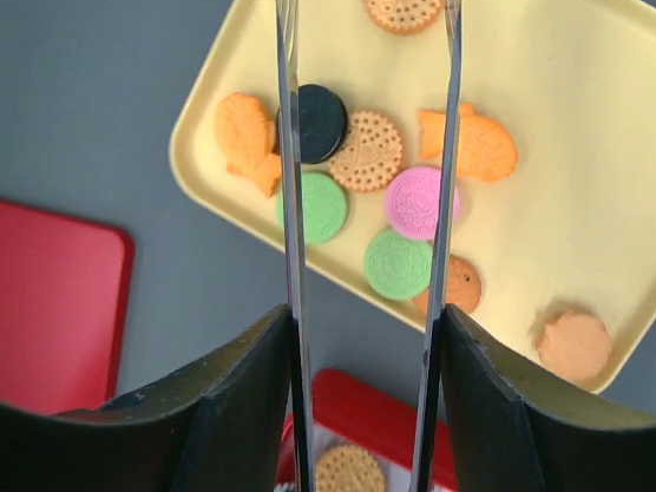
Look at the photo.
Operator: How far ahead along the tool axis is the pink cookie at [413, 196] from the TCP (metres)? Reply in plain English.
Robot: The pink cookie at [413, 196] lies ahead of the gripper tips, along the gripper axis, by 0.119 metres.
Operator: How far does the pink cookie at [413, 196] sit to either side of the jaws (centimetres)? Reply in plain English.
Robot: The lateral move that lines the hand up with the pink cookie at [413, 196] is 2.5 centimetres to the right.
